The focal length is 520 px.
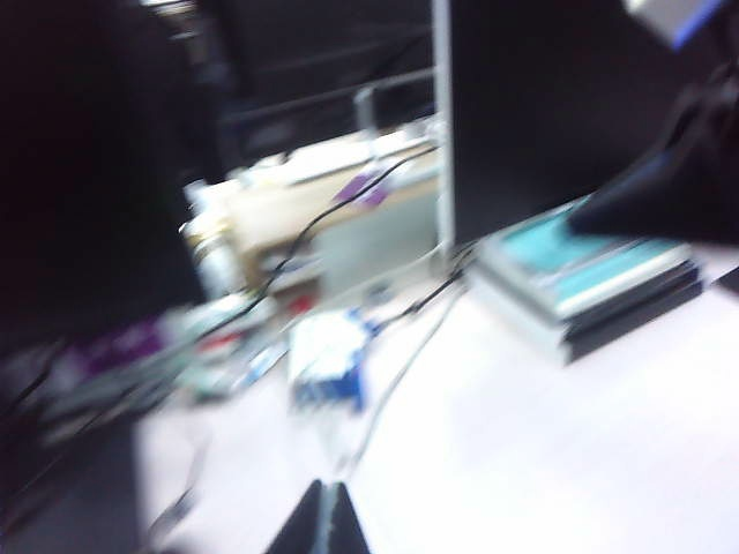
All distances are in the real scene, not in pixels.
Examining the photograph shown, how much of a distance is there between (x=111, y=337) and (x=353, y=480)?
345 millimetres

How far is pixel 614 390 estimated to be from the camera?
683 millimetres

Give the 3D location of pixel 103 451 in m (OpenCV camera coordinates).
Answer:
(-0.346, 0.218, 0.662)

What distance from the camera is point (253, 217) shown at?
0.845m

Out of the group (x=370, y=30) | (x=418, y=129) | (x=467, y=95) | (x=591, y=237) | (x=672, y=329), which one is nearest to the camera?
(x=591, y=237)

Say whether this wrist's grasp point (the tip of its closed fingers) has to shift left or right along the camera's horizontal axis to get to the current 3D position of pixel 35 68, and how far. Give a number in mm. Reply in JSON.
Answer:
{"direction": "left", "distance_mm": 212}

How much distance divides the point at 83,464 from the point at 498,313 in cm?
60.2

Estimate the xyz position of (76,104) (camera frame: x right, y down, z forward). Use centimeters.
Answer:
(-20.6, -11.9, 35.9)

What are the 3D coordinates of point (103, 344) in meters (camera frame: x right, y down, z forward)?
(-0.341, 0.082, 0.652)

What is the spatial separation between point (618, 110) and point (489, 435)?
1.448 feet

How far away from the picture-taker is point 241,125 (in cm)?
80.4

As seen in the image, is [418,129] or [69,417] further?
[418,129]

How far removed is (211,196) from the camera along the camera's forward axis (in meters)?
0.937

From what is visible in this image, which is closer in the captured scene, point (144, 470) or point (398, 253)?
point (144, 470)

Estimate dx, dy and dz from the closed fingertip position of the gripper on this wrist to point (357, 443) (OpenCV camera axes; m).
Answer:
(-0.018, 0.167, 0.554)

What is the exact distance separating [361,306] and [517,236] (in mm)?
270

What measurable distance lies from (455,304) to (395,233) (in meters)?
0.151

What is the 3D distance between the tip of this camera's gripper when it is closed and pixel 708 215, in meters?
0.214

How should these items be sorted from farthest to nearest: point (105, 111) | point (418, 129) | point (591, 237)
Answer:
point (418, 129), point (105, 111), point (591, 237)

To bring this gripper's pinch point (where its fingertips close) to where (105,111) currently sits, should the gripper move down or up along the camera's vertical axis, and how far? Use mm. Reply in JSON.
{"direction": "up", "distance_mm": 155}

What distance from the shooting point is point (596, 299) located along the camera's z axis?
74.1cm

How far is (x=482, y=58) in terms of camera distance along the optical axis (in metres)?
0.516

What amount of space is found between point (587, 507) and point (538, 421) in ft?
0.377

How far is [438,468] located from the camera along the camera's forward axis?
2.011ft

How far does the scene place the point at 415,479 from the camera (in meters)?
0.604

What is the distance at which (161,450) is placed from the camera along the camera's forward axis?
0.668m

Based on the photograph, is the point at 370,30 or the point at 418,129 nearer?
the point at 370,30
